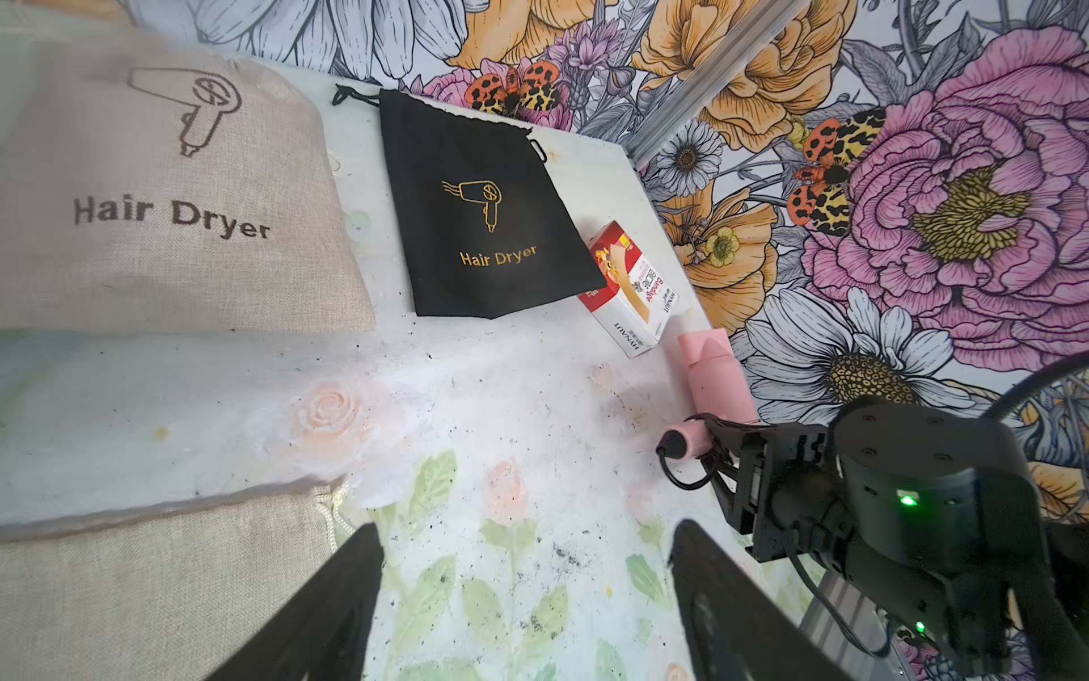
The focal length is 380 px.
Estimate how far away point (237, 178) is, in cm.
23.0
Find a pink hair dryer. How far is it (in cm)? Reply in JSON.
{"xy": [716, 384], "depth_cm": 47.5}
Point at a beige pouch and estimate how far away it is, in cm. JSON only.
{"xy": [172, 214], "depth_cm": 20.2}
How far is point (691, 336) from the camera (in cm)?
51.6
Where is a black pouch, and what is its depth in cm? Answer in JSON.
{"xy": [497, 256], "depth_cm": 41.6}
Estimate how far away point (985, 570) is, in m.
0.194
